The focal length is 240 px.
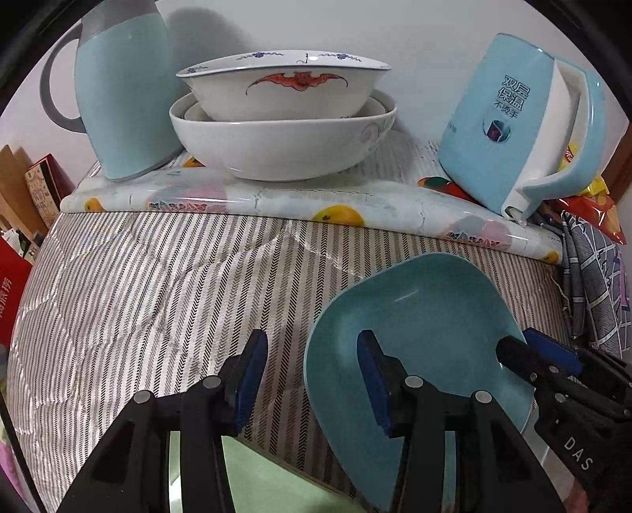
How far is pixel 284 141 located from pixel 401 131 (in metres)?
0.241

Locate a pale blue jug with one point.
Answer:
(123, 95)

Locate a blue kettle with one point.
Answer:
(521,122)

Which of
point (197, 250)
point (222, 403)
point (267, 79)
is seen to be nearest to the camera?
point (222, 403)

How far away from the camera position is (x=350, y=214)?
0.167 metres

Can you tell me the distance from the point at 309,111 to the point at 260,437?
0.646 feet

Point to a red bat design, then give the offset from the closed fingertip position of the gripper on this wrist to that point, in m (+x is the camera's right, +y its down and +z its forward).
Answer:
(302, 81), offset (-0.005, -0.146, -0.023)

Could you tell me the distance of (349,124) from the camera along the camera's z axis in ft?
0.395

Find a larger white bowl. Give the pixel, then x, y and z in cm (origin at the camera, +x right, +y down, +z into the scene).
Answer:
(277, 146), at (-2.1, -7.5, 12.7)

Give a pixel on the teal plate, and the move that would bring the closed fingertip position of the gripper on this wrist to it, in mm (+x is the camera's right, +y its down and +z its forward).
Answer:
(427, 328), offset (75, 0, 13)

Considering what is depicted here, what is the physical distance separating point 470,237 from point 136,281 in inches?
10.57

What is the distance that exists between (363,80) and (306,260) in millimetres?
134

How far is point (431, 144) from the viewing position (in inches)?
10.66

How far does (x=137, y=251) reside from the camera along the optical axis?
16.3cm

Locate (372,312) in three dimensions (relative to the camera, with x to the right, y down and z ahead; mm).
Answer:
(37, 23, 144)

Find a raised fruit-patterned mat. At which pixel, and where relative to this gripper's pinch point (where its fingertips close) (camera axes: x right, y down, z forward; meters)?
(277, 197), offset (-0.025, -0.090, 0.037)

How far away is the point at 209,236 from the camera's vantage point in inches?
6.79

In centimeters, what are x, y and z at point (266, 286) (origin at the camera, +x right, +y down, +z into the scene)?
(-3.0, 0.8, 15.6)

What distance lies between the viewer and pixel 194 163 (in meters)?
0.214

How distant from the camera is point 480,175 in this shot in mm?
185

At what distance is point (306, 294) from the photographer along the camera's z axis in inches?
6.11

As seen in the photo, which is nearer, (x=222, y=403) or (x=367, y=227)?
(x=222, y=403)

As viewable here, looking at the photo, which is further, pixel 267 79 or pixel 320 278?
pixel 320 278
